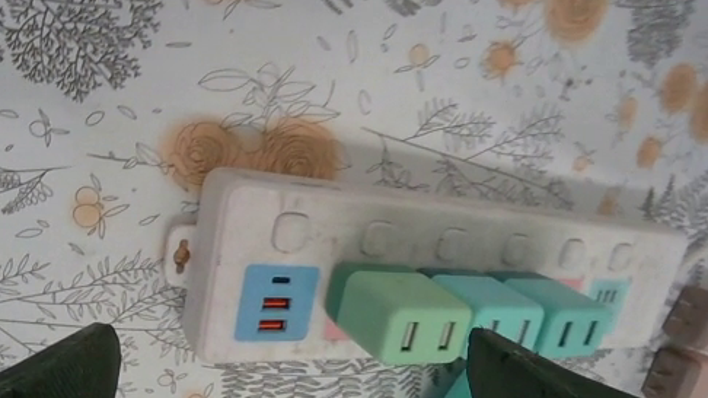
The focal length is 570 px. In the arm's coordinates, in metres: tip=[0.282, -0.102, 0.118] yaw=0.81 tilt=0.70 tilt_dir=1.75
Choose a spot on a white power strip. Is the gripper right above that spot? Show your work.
White power strip: pixel (257, 219)
Spot straight below the gripper: (192, 247)
Gap right in the picture: about 0.023 m
Gap up in the picture: about 0.012 m
Picture right, in the arm's axes = (cos(yaw), sin(yaw)) = (cos(0.81), sin(0.81)) = (0.689, 0.724)
Picture up, in the arm's axes = (-sin(yaw), cos(yaw)) = (-0.724, 0.689)
Move = gap right * picture right + gap up * picture up = 0.023 * (0.689, 0.724) + 0.012 * (-0.724, 0.689) = (0.007, 0.025) m
Goal = tip + move = (0.282, -0.102) + (0.007, 0.025) = (0.289, -0.077) m
Length of the move = sqrt(0.007^2 + 0.025^2) = 0.026 m
Lined up (within 0.02 m)? 0.026 >= 0.02, so no
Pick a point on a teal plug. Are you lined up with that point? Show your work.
Teal plug: pixel (394, 311)
Spot straight below the gripper: (192, 247)
Gap right in the picture: about 0.058 m
Gap up in the picture: about -0.017 m
Picture right, in the arm's axes = (cos(yaw), sin(yaw)) = (cos(0.81), sin(0.81)) = (0.689, 0.724)
Picture up, in the arm's axes = (-sin(yaw), cos(yaw)) = (-0.724, 0.689)
Move = gap right * picture right + gap up * picture up = 0.058 * (0.689, 0.724) + (-0.017) * (-0.724, 0.689) = (0.052, 0.030) m
Goal = tip + move = (0.282, -0.102) + (0.052, 0.030) = (0.334, -0.072) m
Length of the move = sqrt(0.052^2 + 0.030^2) = 0.060 m
Lined up (within 0.02 m)? 0.060 >= 0.02, so no
